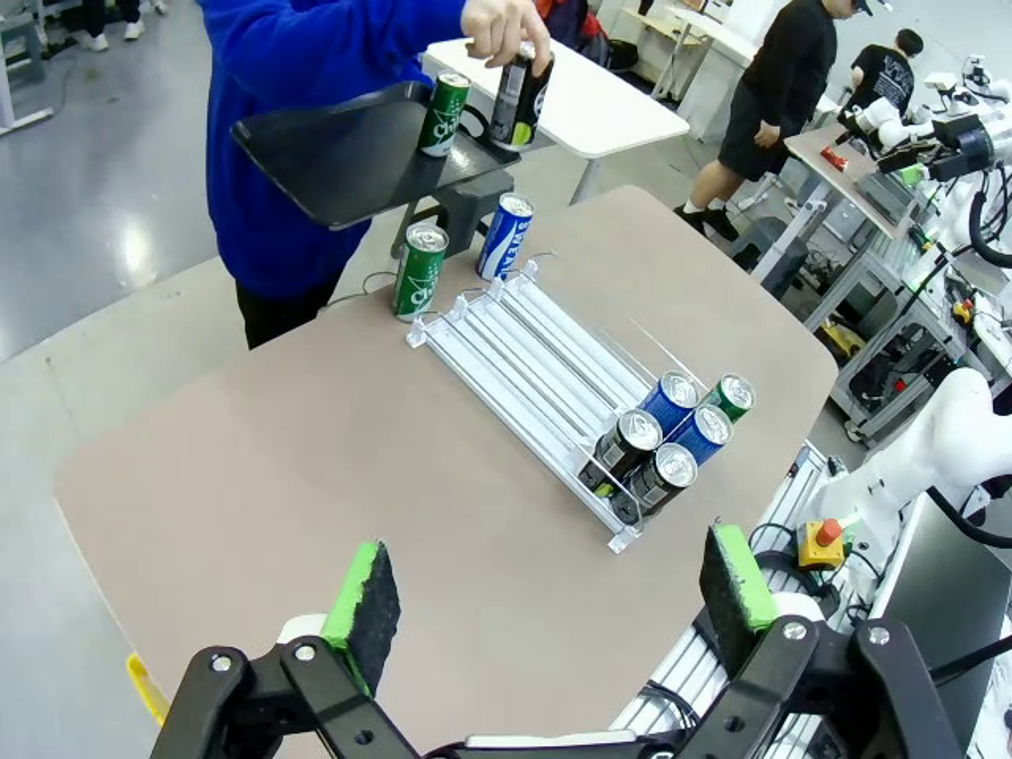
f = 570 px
- Which side edge of the image is the green can at <451, 90> not nearer to than the blue can at <672, 399>, right or left?
= right
- From the camera's angle, does the green can at <451, 90> head right if it's pushed at the blue can at <672, 399>?
= yes
